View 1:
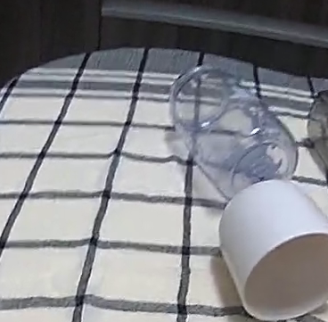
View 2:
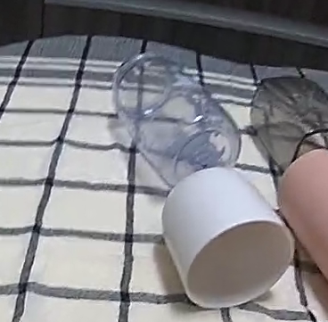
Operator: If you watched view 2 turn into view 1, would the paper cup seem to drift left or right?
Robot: Right.
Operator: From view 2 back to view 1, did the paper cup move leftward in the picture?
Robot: No.
